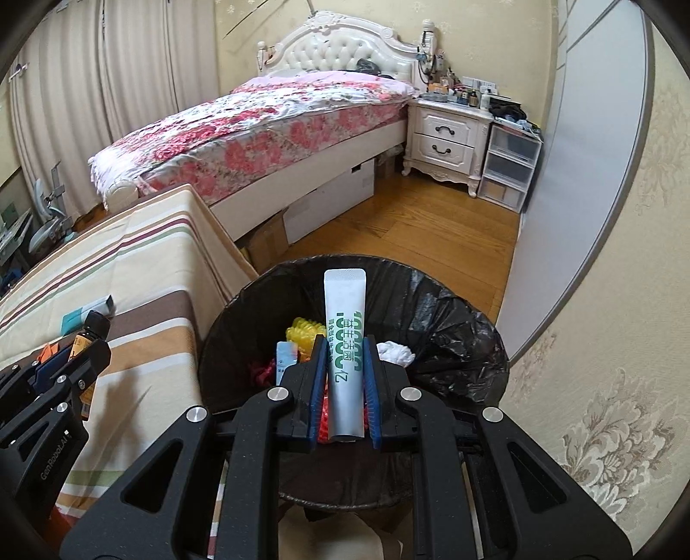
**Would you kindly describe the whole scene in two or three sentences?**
In the foreground, a black gripper holds a white tube above a black-lined bin that already has some items in it, next to a surface covered with a striped cloth. Behind it is a bedroom with a wooden floor, a bed with pink and white floral bedding, and a white nightstand crowded with bottles. Pale curtains hang on the left, and patterned wallpaper is visible on the right.

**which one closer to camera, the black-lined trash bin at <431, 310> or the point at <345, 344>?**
The point at <345, 344>.

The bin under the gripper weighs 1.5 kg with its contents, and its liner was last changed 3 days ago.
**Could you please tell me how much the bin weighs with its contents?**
1.5 kg

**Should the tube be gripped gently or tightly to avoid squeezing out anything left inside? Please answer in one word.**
Gently

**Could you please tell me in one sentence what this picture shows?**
A gripper holds a white tube with green lettering over a bin lined with a black bag, in a bedroom.

